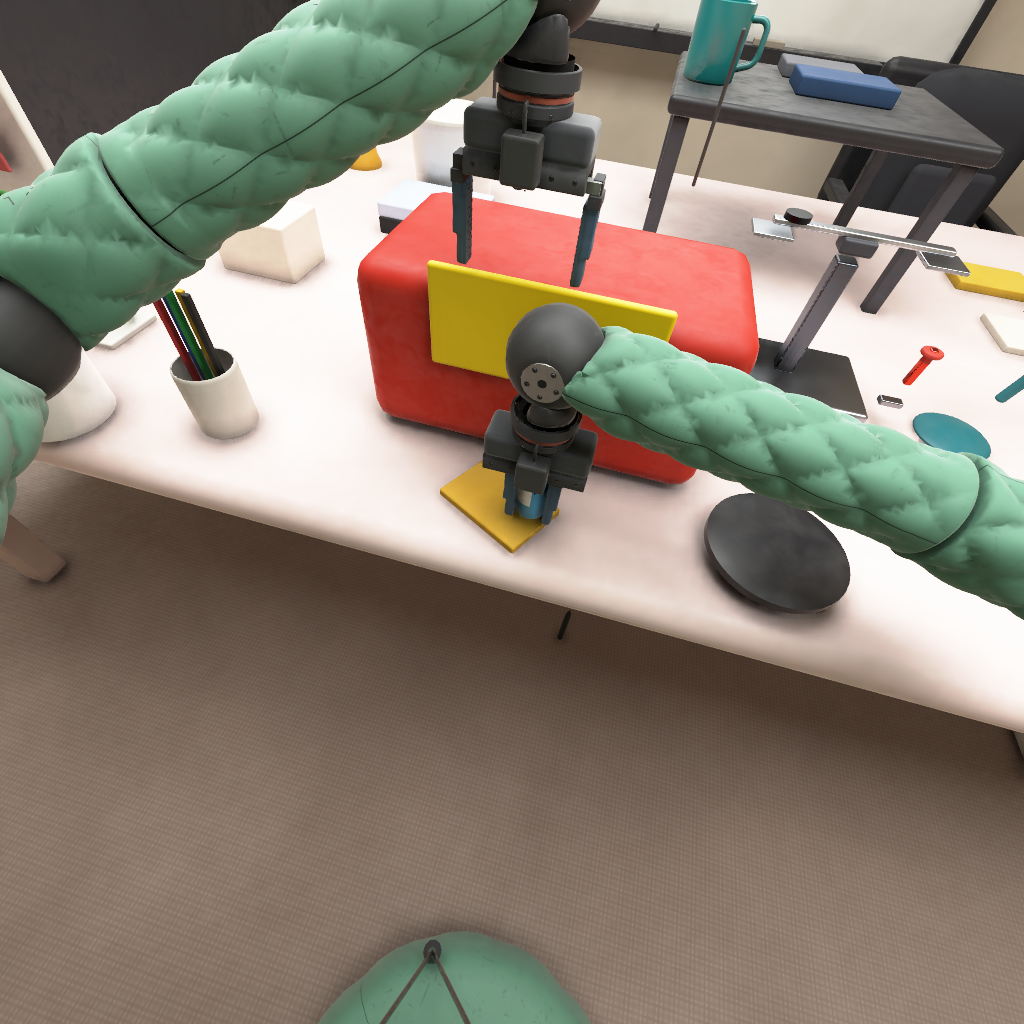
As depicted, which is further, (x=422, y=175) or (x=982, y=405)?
(x=422, y=175)

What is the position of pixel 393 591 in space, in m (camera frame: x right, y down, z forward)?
(-0.332, 0.223, 1.358)

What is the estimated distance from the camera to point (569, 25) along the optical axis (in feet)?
1.14

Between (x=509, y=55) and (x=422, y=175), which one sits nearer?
(x=509, y=55)

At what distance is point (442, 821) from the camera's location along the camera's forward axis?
3.382 ft

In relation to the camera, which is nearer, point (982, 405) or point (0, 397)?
point (0, 397)

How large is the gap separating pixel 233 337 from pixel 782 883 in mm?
1494

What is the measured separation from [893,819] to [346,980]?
3.932ft

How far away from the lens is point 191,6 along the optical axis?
1204 millimetres

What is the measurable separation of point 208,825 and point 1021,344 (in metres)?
1.92

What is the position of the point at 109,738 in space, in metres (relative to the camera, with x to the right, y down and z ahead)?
(-0.894, 0.503, 1.076)

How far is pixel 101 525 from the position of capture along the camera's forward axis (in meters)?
1.41

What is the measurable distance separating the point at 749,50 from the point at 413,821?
292.3 centimetres

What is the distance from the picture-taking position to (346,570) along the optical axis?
138.7 centimetres

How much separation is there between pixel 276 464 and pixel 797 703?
1339 millimetres

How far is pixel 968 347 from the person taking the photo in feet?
3.23

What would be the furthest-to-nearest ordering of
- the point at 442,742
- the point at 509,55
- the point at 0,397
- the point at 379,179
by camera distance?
the point at 379,179, the point at 442,742, the point at 509,55, the point at 0,397

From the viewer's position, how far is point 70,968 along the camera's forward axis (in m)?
0.85

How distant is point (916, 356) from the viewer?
37.27 inches

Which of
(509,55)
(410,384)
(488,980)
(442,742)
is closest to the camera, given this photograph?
(509,55)

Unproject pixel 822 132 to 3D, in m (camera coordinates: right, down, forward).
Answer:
(0.537, -0.657, 0.838)

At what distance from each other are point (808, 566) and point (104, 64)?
1681 millimetres

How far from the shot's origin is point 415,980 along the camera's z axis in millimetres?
657
